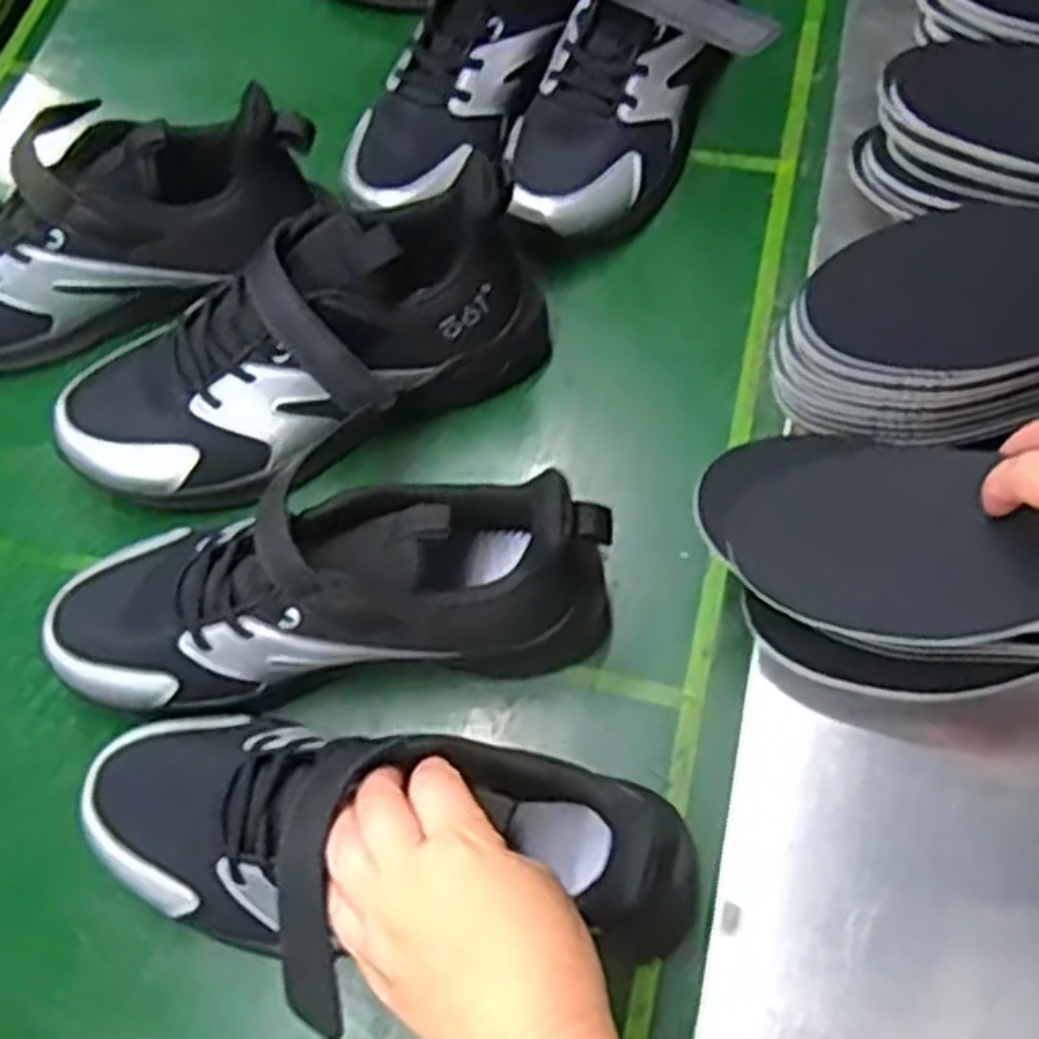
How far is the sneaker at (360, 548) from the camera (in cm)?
47.7
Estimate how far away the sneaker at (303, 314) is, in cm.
51.4
